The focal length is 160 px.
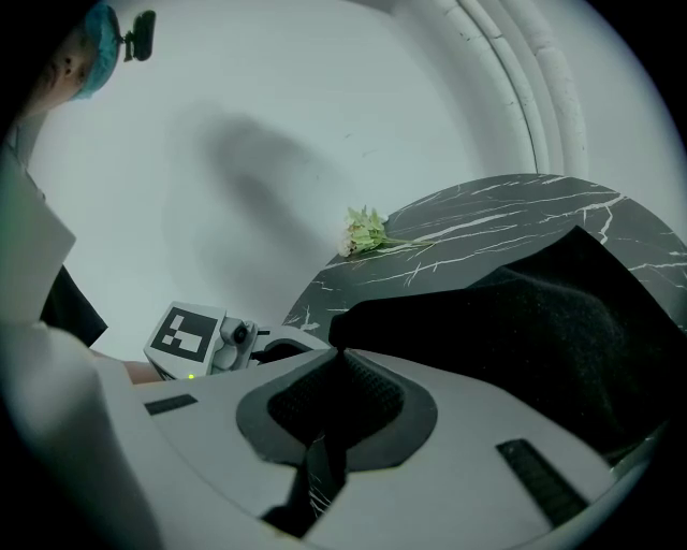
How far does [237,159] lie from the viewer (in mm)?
349

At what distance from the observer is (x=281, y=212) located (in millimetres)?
437

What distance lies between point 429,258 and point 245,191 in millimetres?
488

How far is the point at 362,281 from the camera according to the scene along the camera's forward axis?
0.33 metres

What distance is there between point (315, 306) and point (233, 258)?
29.4cm

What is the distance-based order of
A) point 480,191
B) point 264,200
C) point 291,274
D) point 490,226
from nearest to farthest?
point 490,226 → point 480,191 → point 264,200 → point 291,274

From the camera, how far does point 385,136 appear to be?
43.6cm

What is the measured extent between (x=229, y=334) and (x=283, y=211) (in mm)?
391

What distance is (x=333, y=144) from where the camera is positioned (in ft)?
1.35

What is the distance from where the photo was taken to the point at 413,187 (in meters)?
0.52

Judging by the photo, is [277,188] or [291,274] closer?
[277,188]

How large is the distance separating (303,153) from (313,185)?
0.10 metres

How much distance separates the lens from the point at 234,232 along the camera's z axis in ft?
1.35

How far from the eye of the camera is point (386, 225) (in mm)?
473

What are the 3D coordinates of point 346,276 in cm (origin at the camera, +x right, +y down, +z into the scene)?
(0.6, 0.8, 38.7)

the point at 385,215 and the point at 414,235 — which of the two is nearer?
the point at 414,235

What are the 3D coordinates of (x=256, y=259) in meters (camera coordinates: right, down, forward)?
(-0.262, -0.041, 0.451)
